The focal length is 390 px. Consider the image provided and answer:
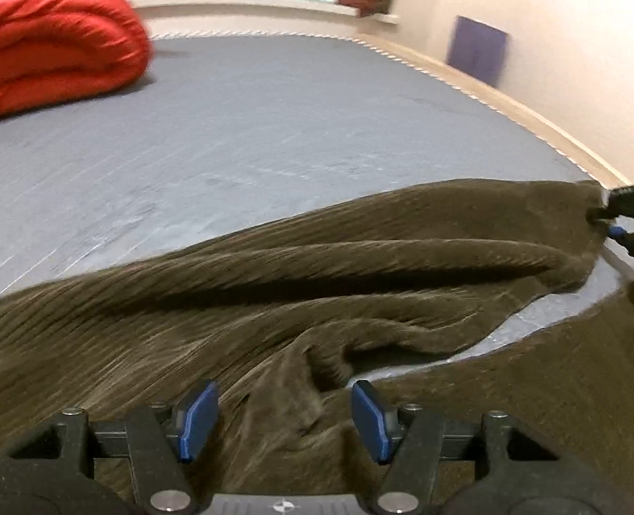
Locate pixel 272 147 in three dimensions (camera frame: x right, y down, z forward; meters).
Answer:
(-0.055, -0.139, 0.474)

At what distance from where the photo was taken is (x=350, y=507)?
57 millimetres

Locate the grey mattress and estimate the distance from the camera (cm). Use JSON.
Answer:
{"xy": [246, 118], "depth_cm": 53.8}

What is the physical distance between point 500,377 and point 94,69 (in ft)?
2.332

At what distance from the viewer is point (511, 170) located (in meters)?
0.589

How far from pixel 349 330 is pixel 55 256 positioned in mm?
245

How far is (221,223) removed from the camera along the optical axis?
338 mm

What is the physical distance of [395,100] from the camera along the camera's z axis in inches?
29.59

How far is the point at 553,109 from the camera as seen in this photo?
1.103 meters

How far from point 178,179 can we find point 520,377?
0.365 meters

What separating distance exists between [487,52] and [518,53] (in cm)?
14.2

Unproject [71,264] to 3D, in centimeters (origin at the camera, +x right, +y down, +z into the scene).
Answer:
(-19.6, 0.2, 26.8)

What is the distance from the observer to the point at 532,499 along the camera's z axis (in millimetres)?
53

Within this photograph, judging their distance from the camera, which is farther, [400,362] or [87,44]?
[87,44]

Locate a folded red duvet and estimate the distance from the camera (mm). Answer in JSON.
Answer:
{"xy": [2, 61], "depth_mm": 411}

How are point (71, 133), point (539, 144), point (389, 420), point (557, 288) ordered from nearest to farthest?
point (389, 420) → point (557, 288) → point (71, 133) → point (539, 144)

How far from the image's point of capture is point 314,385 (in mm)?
209

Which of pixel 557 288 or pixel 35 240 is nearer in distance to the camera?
pixel 35 240

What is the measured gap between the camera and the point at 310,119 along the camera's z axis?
0.570m
